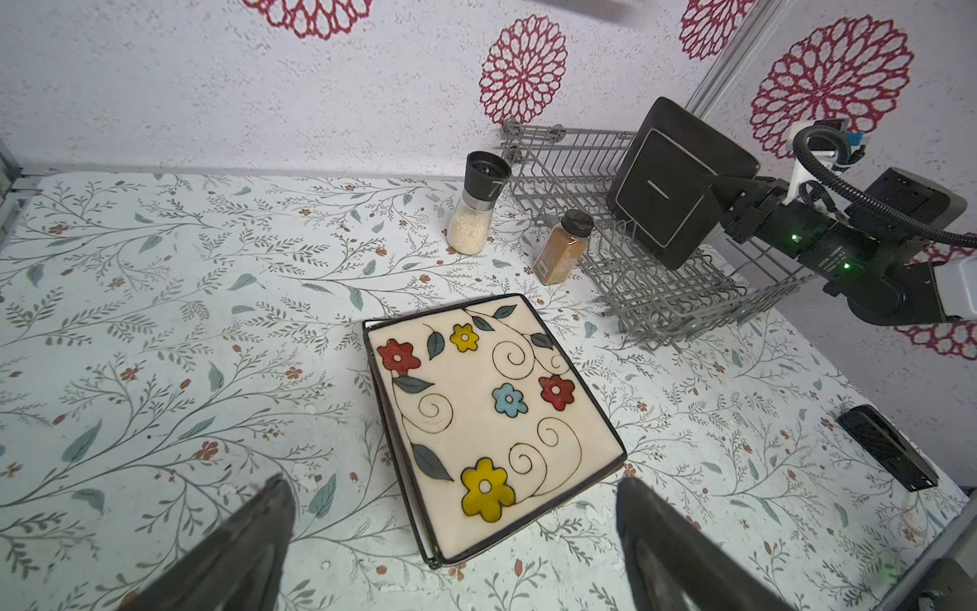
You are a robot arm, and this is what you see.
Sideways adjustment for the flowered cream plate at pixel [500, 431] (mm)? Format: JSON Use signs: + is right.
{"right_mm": 43}

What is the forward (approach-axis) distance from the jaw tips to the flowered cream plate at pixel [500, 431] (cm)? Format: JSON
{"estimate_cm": 18.3}

